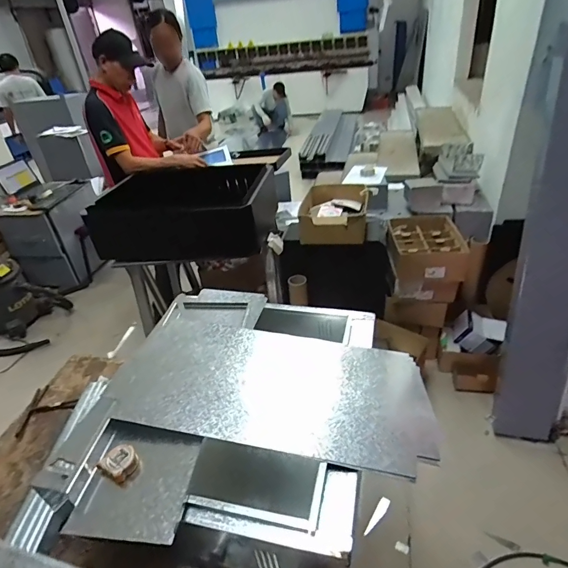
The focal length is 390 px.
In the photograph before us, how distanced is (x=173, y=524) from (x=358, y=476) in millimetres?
331

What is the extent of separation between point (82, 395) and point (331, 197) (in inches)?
57.41

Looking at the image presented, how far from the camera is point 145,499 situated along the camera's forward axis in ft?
2.220

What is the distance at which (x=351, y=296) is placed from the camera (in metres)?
1.888

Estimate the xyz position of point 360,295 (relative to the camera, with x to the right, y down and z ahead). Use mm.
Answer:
(370, 55, 1871)

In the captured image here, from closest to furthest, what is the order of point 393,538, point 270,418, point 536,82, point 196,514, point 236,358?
point 196,514
point 270,418
point 236,358
point 393,538
point 536,82

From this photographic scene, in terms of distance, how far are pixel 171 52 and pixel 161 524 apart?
237.8cm

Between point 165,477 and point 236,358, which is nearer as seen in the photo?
point 165,477

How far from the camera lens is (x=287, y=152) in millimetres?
2069

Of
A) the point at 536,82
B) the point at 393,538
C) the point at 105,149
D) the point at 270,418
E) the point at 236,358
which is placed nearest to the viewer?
the point at 270,418

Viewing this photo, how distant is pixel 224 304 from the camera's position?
1137mm

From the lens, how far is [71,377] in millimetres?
1260

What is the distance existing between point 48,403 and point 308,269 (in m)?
1.144

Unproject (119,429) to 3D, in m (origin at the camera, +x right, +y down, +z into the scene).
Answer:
(-0.335, 0.297, 0.791)

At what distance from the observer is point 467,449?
1593 mm

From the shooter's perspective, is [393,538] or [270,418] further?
[393,538]

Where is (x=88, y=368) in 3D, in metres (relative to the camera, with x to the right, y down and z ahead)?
(-0.644, 0.279, 1.283)

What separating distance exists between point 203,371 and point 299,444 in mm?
282

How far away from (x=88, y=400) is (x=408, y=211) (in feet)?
5.924

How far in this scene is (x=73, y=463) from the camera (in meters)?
0.755

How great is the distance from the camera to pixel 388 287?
72.58 inches

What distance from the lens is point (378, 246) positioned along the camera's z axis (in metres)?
1.746

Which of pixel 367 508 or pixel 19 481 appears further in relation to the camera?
pixel 367 508
